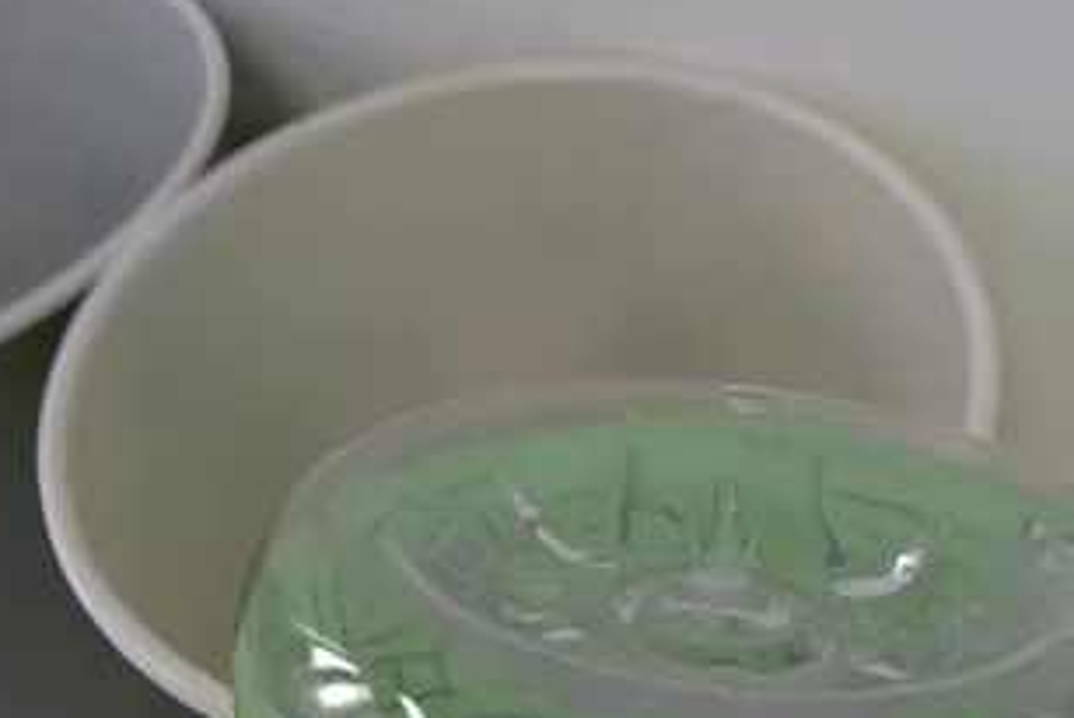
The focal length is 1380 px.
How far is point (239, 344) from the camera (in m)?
0.357
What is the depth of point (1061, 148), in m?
0.331
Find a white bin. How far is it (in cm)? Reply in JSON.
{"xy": [509, 264], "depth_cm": 39.8}
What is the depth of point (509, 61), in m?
0.382
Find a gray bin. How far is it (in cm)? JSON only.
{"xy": [5, 264], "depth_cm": 49.1}
